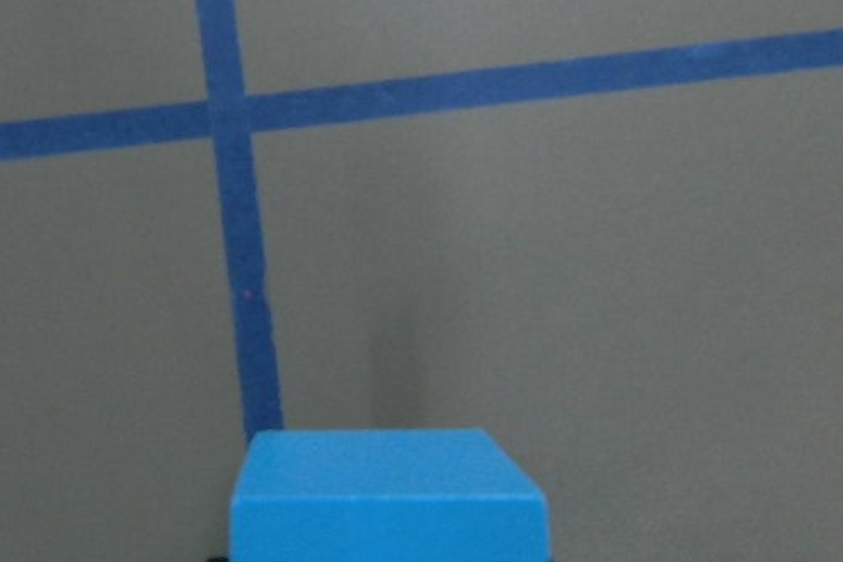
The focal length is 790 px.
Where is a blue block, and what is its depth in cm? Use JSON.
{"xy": [331, 503], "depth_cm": 12.3}
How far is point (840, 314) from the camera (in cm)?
20.0
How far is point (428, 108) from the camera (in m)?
0.205
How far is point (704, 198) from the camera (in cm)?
20.3
